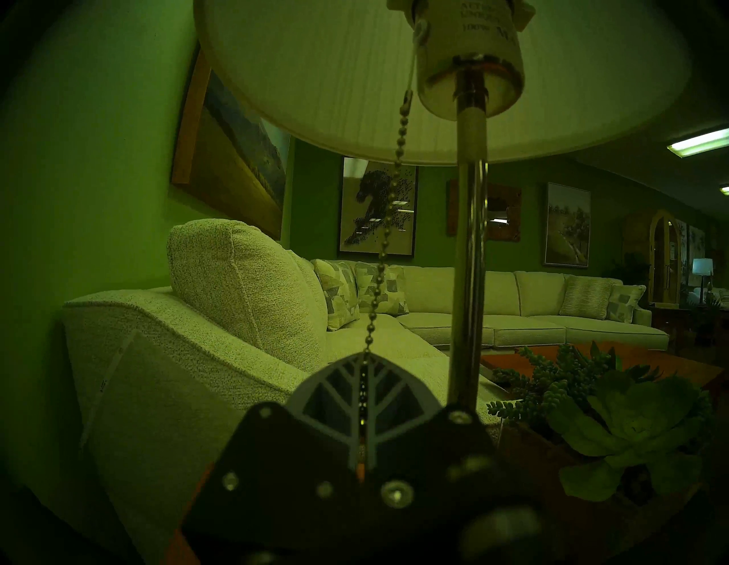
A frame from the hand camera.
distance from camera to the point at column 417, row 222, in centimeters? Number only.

280.6

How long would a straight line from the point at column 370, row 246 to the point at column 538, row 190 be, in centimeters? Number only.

210.0

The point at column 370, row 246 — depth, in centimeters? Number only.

272.4

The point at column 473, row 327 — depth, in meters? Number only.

0.106

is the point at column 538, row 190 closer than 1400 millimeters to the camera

nope

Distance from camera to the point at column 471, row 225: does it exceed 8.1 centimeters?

yep

